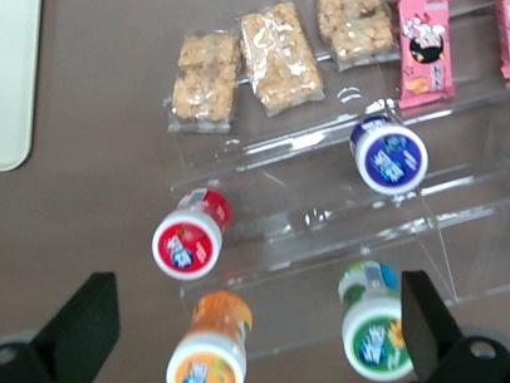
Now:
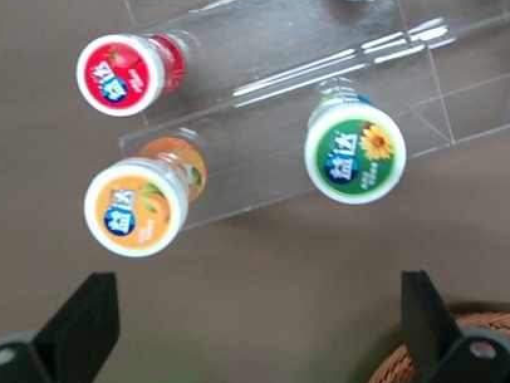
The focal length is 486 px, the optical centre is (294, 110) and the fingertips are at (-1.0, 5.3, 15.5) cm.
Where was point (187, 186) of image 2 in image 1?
[243, 346]
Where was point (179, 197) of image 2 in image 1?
[241, 366]
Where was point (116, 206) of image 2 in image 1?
[192, 376]
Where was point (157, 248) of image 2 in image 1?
out of view
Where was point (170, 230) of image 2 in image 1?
out of view
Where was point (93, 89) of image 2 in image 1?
[165, 258]
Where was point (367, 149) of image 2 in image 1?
[393, 339]
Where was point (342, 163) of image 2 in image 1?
[373, 349]
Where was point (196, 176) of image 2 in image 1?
[246, 328]
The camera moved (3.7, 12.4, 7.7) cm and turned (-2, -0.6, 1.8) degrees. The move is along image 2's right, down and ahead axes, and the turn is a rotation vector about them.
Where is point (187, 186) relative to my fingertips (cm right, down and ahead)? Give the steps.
Match in image 1: (243, 346)
Lens distortion: small
With the camera's turn undone = (243, 346) rotated by (2, 0.6, -1.8) degrees = (256, 327)
Disparity in y = 327 - 186 = 141 px
Pixels from centre = 327 - 110 = 217 px
Depth = (focal length * move down - pixels from centre * move ahead) / disparity = (486 * 12.4 - 217 * 7.7) / 141 = (6026.4 - 1670.9) / 141 = 4355.5 / 141 = 30.9 cm
Right of the camera = (x - centre x) * depth / focal length = (187 - 294) * 30.9 / 486 = -6.8 cm
Down from the camera = (y - centre y) * depth / focal length = (186 - 110) * 30.9 / 486 = 4.8 cm
From the fingertips = (right, down, depth) - fingertips = (-6.8, 4.8, 30.9) - (-1.0, 5.3, 15.5) = (-5.8, -0.5, 15.4) cm
Would the fingertips close on that exact spot? no
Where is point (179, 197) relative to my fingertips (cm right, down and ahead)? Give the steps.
Match in image 1: (241, 366)
Lens distortion: small
With the camera's turn undone = (241, 366) rotated by (2, 0.6, -1.8) degrees = (255, 346)
Disparity in y = 346 - 197 = 149 px
Pixels from centre = 346 - 110 = 236 px
Depth = (focal length * move down - pixels from centre * move ahead) / disparity = (486 * 12.4 - 236 * 7.7) / 149 = (6026.4 - 1817.2) / 149 = 4209.2 / 149 = 28.2 cm
Right of the camera = (x - centre x) * depth / focal length = (179 - 294) * 28.2 / 486 = -6.7 cm
Down from the camera = (y - centre y) * depth / focal length = (197 - 110) * 28.2 / 486 = 5.0 cm
From the fingertips = (right, down, depth) - fingertips = (-6.7, 5.0, 28.2) - (-1.0, 5.3, 15.5) = (-5.7, -0.3, 12.7) cm
Would the fingertips close on that exact spot? no
